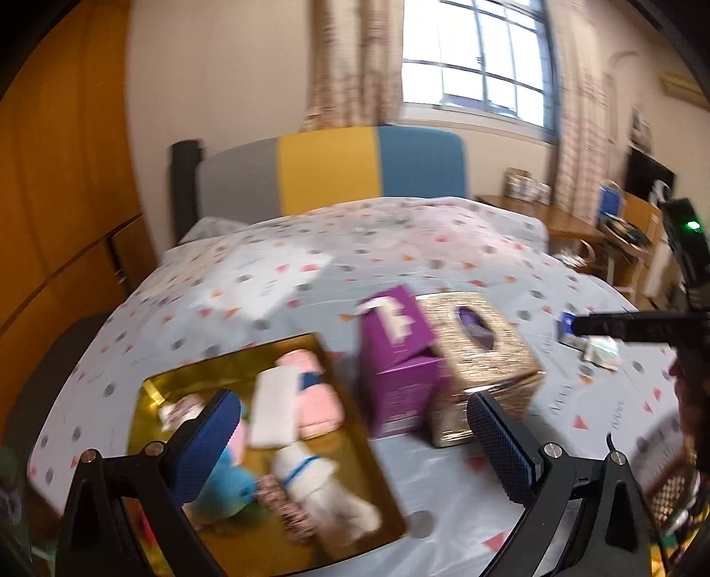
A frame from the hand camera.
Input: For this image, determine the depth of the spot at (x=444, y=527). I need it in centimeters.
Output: 19.5 centimeters.
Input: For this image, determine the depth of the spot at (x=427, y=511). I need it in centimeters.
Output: 21.4 centimeters.
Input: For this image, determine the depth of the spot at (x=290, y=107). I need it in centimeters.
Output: 98.8 centimeters.
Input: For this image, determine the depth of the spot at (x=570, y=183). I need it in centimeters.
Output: 105.2 centimeters.
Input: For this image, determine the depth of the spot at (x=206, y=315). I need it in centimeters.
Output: 51.1 centimeters.
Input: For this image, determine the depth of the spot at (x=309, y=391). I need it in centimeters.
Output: 30.4 centimeters.
